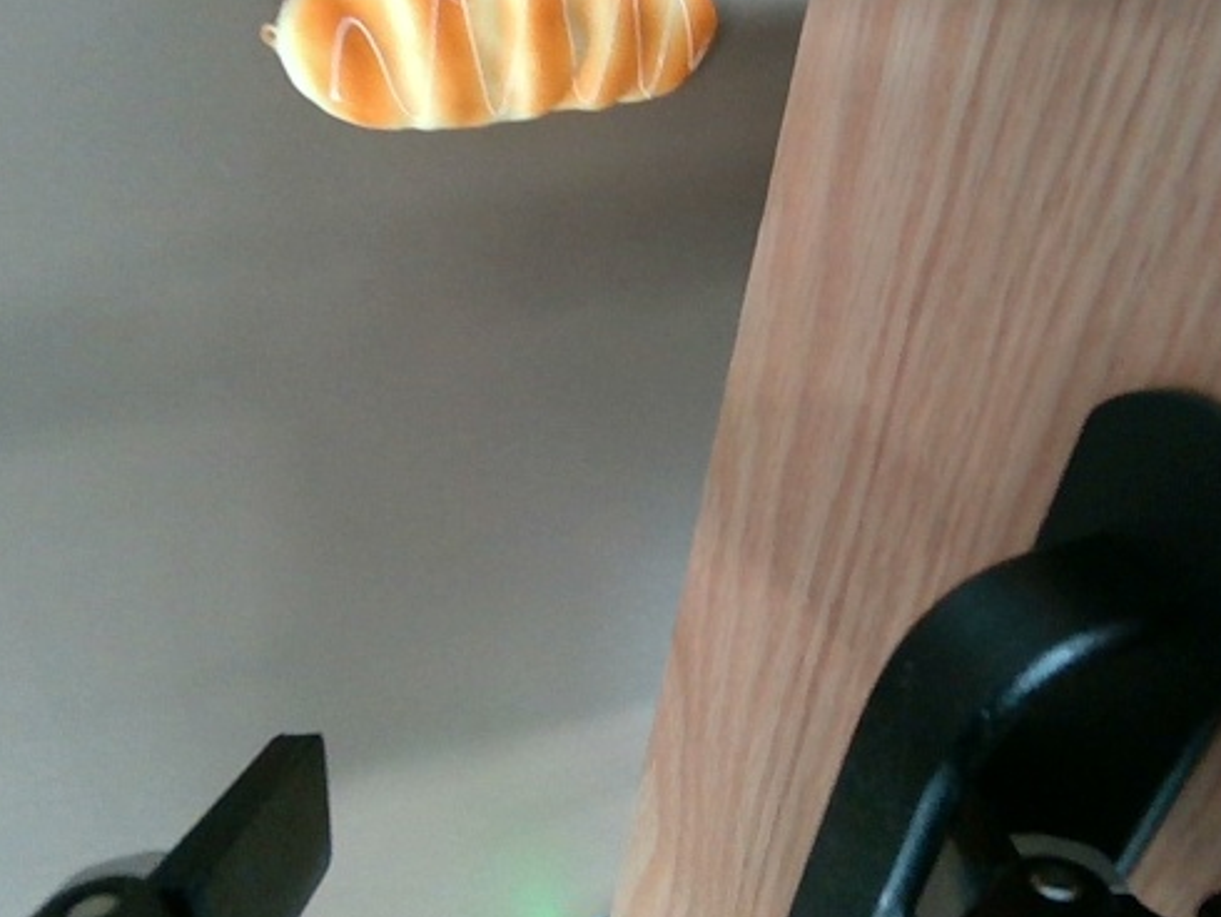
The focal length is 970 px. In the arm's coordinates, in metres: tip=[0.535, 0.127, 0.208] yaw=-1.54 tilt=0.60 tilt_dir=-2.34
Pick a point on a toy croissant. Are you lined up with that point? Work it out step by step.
Toy croissant: at (497, 13)
Spot straight below the gripper: (362, 237)
Offset right in the picture ≈ 0.043 m
Offset up in the picture ≈ 0.074 m
Picture right, in the arm's axes = (cos(yaw), sin(yaw)) = (cos(-1.54), sin(-1.54)) = (0.031, -1.000)
Picture up, in the arm's axes = (-sin(yaw), cos(yaw)) = (1.000, 0.031)
Move = offset right × picture right + offset up × picture up = 0.043 × (0.031, -1.000) + 0.074 × (1.000, 0.031) = (0.075, -0.041) m
Goal = tip + move = (0.535, 0.127) + (0.075, -0.041) = (0.610, 0.086) m
Length of the move = √(0.075² + (-0.041)²) = 0.085 m
Lined up (within 0.02 m)? 0.085 ≥ 0.02, so no
